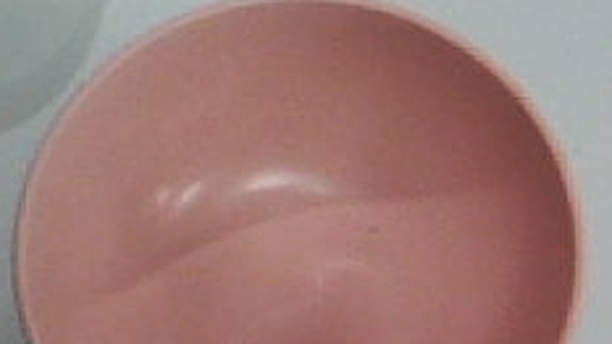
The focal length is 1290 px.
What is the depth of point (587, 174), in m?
0.377
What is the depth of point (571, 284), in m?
0.301
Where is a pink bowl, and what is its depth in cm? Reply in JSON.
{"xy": [300, 248], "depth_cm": 36.1}
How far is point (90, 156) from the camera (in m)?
0.333
